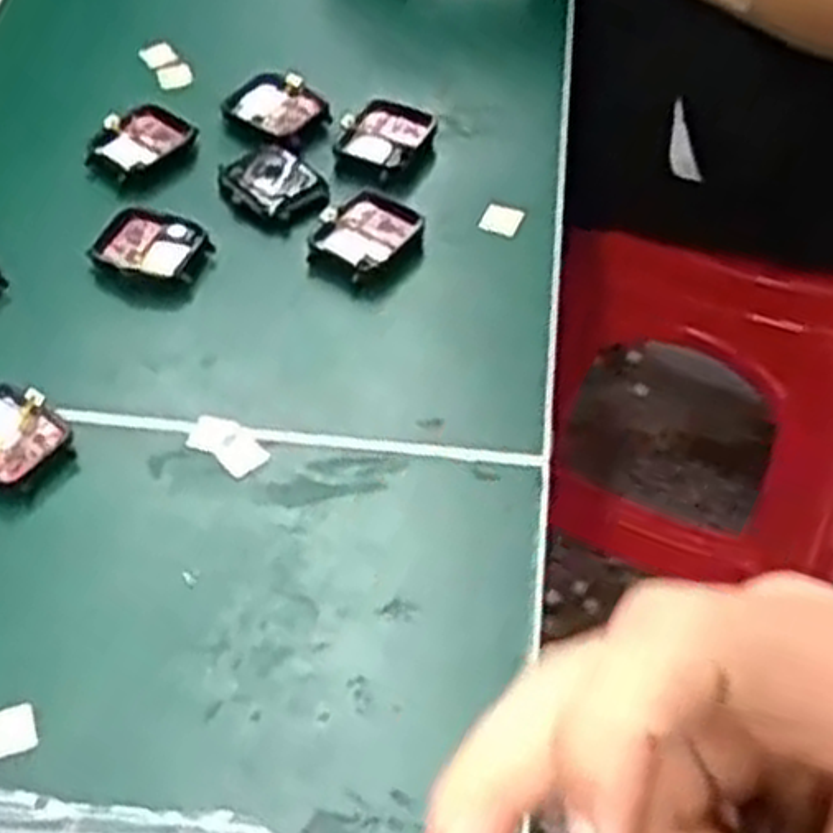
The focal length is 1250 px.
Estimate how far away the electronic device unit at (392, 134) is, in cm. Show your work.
Edges: (342, 124), (427, 154)
Actual size ≈ 4.1 cm
Size in the image = √((427 − 342)² + (154 − 124)²) = 90 px
Distance = focal length × actual size ÷ size in the image = 1250 × 4.1 ÷ 90 = 56.9 cm
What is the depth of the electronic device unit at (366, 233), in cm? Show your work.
Edges: (322, 213), (413, 258)
Actual size ≈ 4.3 cm
Size in the image = √((413 − 322)² + (258 − 213)²) = 102 px
Distance = focal length × actual size ÷ size in the image = 1250 × 4.3 ÷ 102 = 52.7 cm
